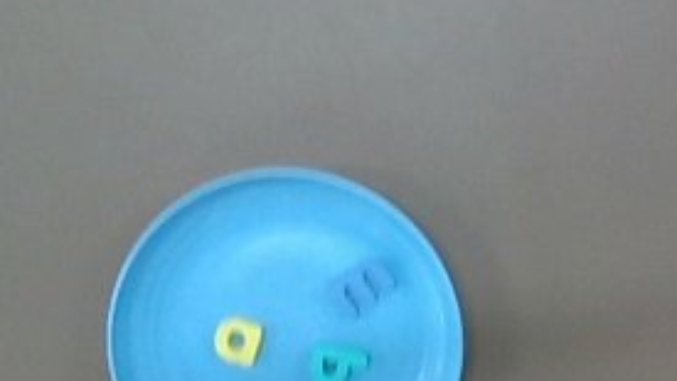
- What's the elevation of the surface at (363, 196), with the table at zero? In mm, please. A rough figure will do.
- about 25 mm
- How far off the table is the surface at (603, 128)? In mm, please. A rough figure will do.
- about 0 mm
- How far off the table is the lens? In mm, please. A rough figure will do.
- about 548 mm
